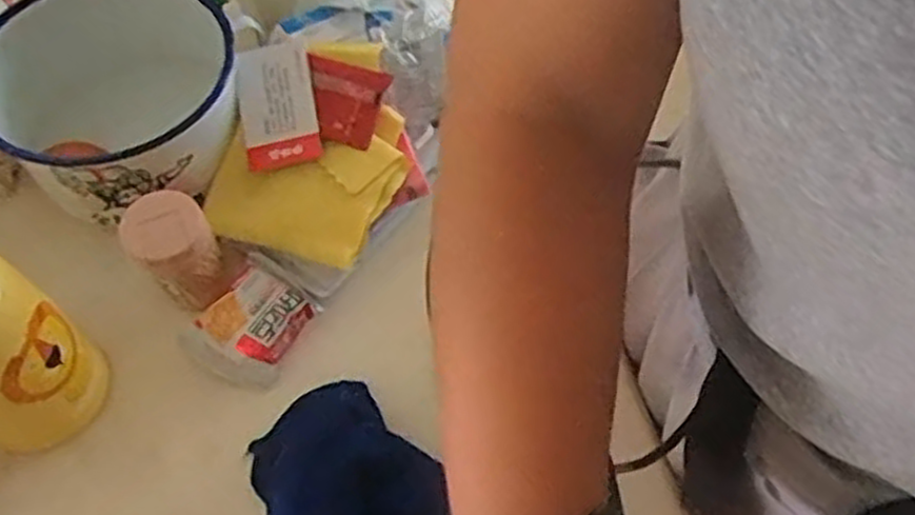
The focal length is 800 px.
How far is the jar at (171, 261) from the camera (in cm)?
54.0
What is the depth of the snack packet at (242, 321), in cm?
55.4
